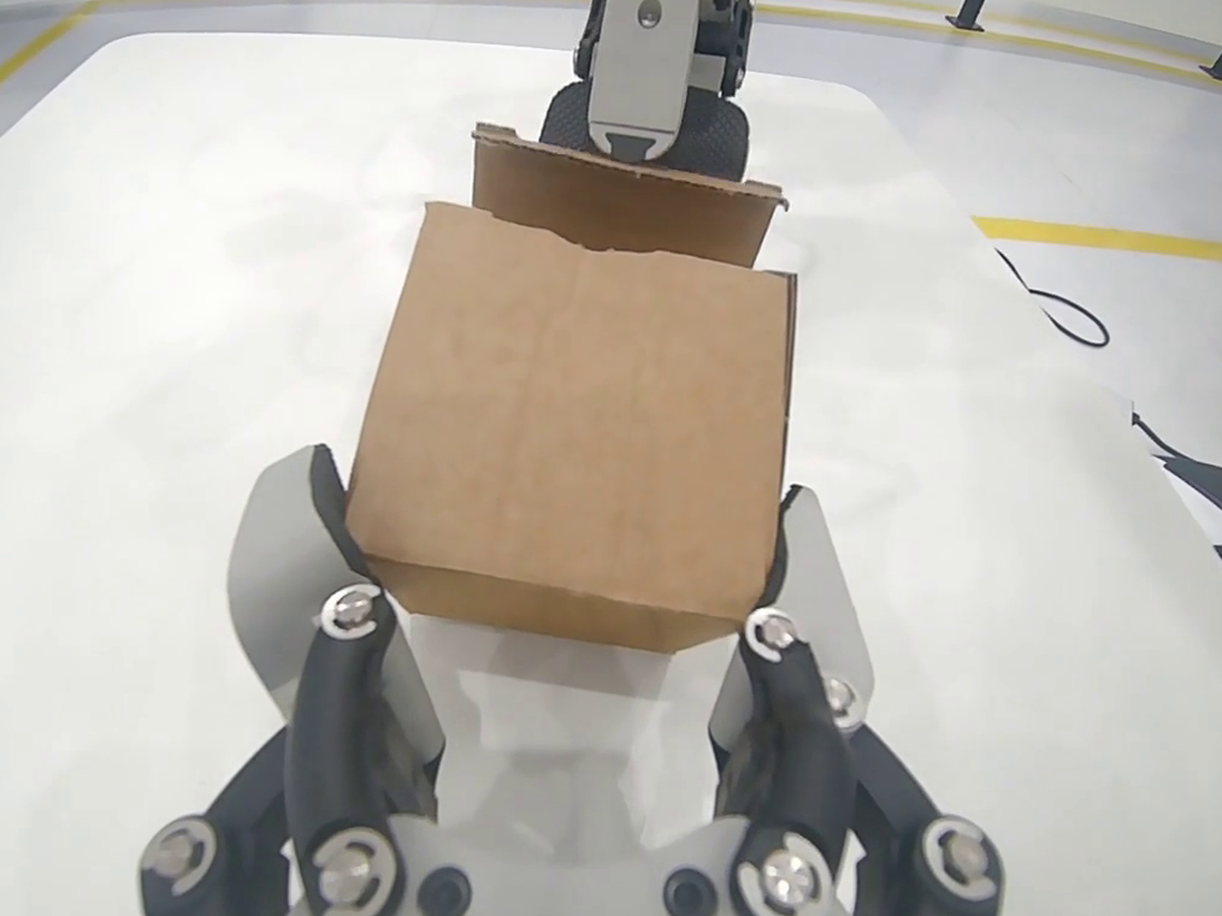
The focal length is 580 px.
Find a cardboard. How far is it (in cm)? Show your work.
Pixel: (576, 435)
Edge pixels: (383, 355), (784, 441)
Size in the image = sqrt((784 - 383)^2 + (441 - 355)^2) = 410 px
True size ≈ 8.3 cm
Distance from the camera = focal length * true size / size in the image = 580 * 8.3 / 410 = 11.7 cm
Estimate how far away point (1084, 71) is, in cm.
227.1
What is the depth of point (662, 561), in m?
0.104
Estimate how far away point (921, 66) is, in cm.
214.1
